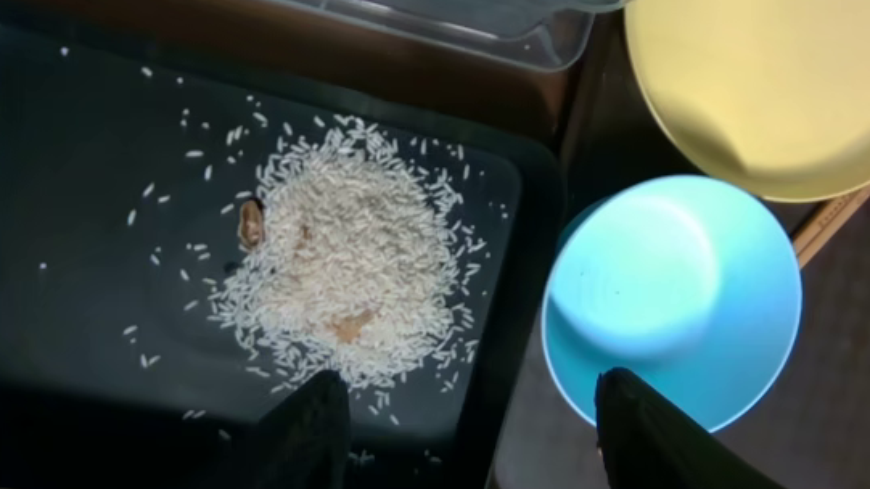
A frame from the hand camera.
Between the black tray at (66, 425) and the light blue bowl at (674, 291), the closer to the fingers is the light blue bowl.
